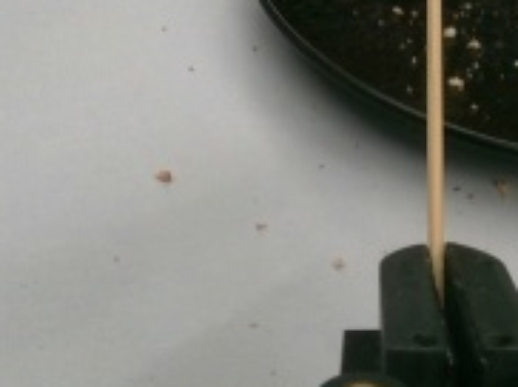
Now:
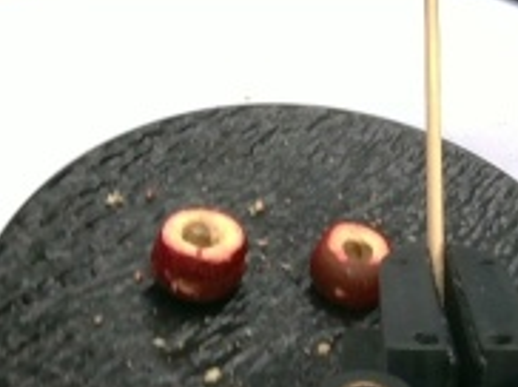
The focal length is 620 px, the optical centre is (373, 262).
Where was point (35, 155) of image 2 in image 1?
out of view
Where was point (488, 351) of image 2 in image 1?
on the gripper
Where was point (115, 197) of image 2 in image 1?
out of view
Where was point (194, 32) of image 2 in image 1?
out of view
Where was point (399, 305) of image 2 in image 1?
on the gripper
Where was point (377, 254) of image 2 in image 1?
out of view
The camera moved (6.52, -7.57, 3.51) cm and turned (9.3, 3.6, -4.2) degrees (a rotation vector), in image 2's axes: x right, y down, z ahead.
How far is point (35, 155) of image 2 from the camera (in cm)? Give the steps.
In image 1: out of view, so can't triangulate
Depth by eye ~ 25.0 cm
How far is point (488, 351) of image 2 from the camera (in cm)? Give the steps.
In image 1: it moves with the camera, so can't triangulate
Depth by eye ~ 7.5 cm
